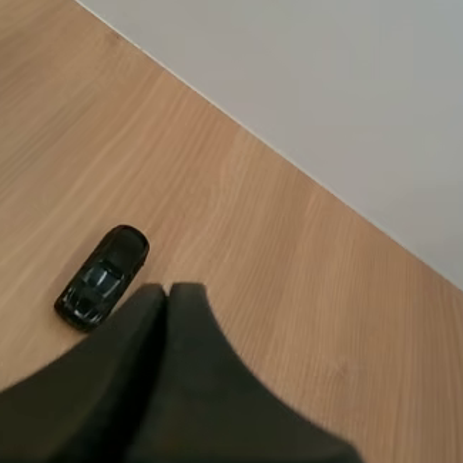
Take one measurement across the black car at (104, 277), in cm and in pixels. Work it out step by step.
Actual size: about 6.6 cm
Edges: (70, 324), (139, 231)
Size in pixels = sqrt((139 - 70)^2 + (324 - 231)^2) = 116 px
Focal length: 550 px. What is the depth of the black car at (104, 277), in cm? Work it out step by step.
Depth = focal length * actual size / size in pixels = 550 * 6.6 / 116 = 31.3 cm
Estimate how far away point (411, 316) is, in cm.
45.3
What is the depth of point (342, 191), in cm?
49.1
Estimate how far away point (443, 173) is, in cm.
45.2
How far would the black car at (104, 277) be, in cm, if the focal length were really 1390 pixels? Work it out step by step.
Depth = focal length * actual size / size in pixels = 1390 * 6.6 / 116 = 79.1 cm
